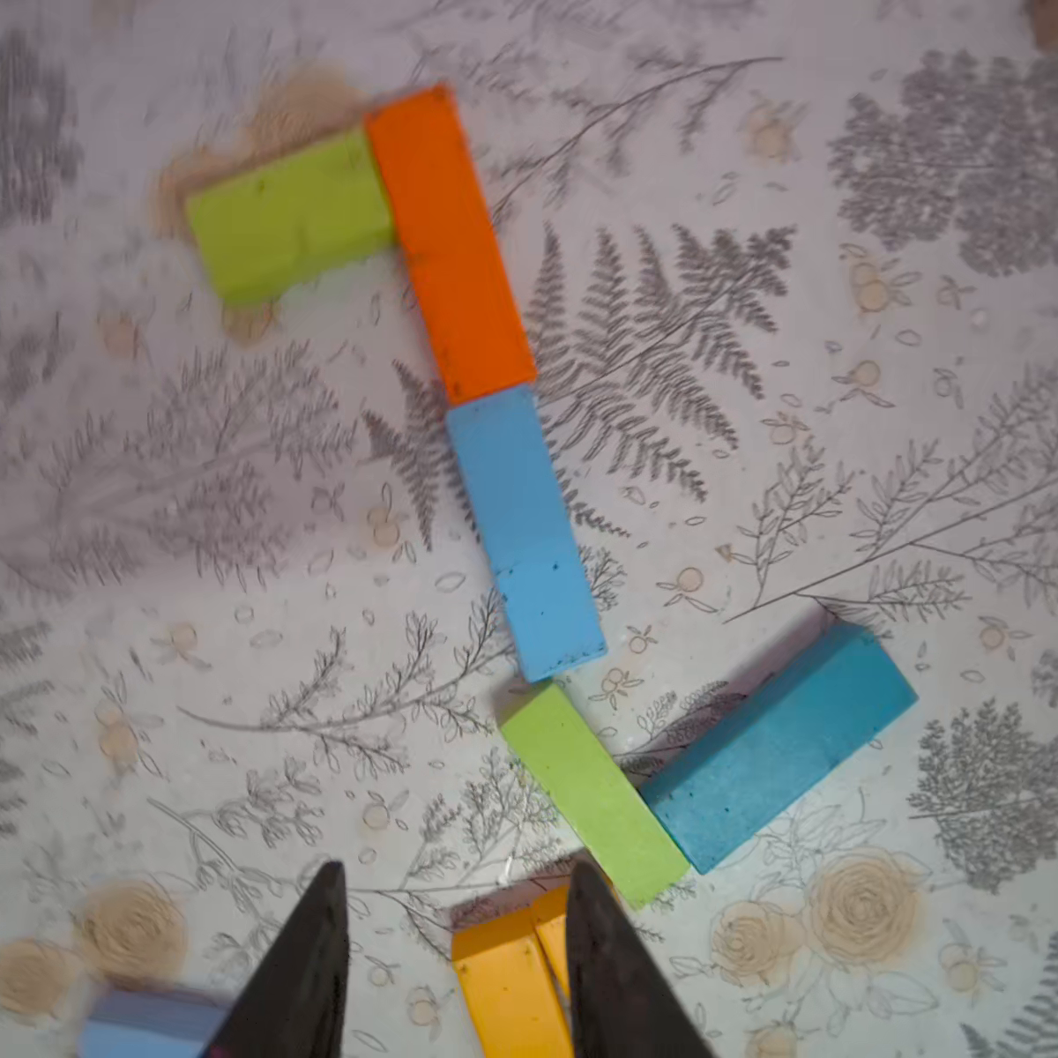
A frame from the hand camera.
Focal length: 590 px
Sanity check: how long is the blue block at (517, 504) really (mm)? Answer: 86
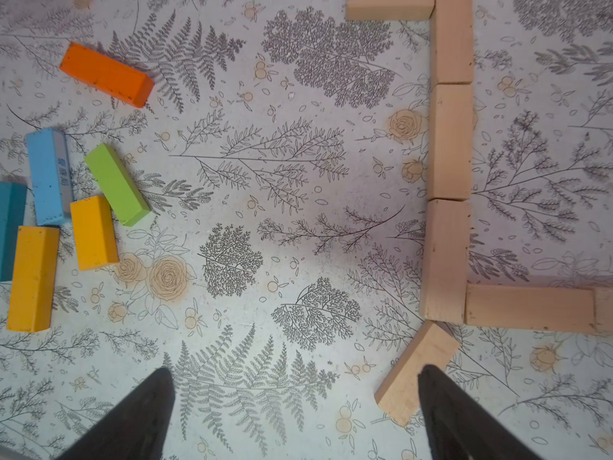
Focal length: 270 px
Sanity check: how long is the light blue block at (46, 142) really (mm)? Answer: 90
